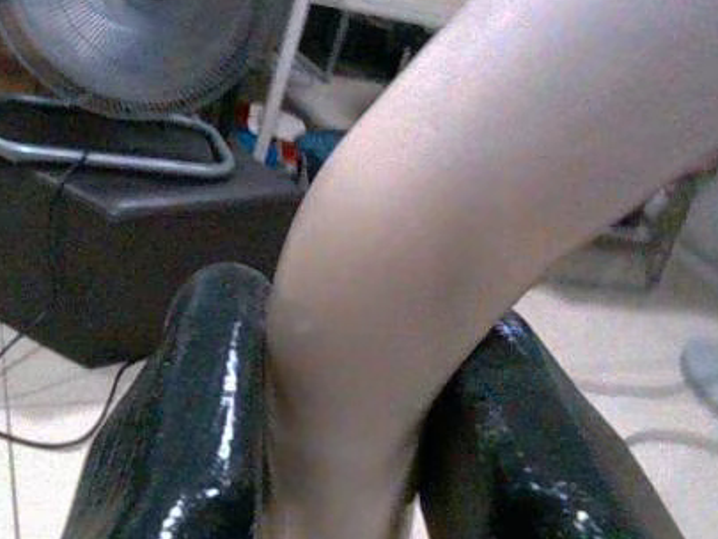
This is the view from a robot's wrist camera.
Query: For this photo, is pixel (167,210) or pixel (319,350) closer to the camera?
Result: Pixel (319,350).
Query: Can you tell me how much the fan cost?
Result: I can't tell what the fan cost from a picture.
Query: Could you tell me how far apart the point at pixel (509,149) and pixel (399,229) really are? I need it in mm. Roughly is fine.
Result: It's about 11 mm.
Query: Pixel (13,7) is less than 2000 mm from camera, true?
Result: yes
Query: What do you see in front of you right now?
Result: I see a bare arm or leg reaching down between my two shiny black gripper fingers, with a fan, a dark box with a metal tube frame on it, and cables on a pale floor behind.
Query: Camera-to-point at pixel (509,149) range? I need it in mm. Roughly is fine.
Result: Around 61 mm.
